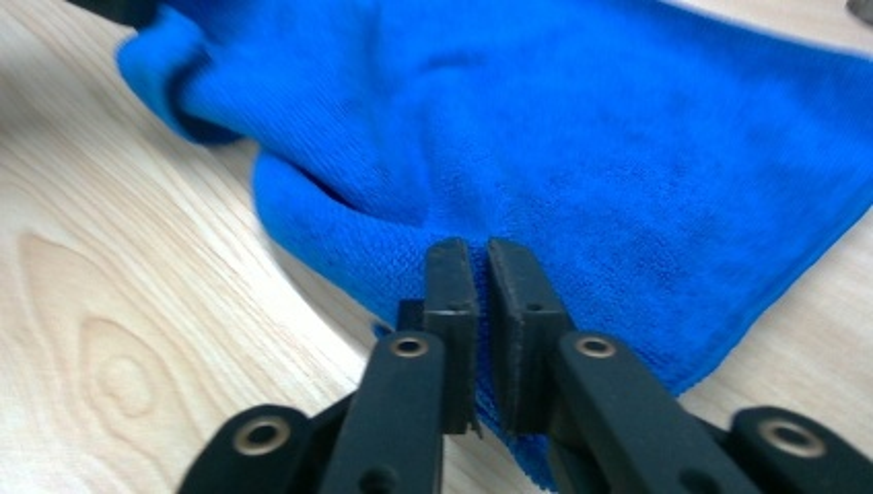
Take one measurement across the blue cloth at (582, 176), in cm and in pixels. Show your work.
Real size ≈ 26.9 cm
Edges: (120, 61), (835, 239)
Size in pixels = √((835 − 120)² + (239 − 61)²) = 737 px
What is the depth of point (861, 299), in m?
0.146
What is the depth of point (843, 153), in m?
0.170
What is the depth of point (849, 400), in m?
0.129
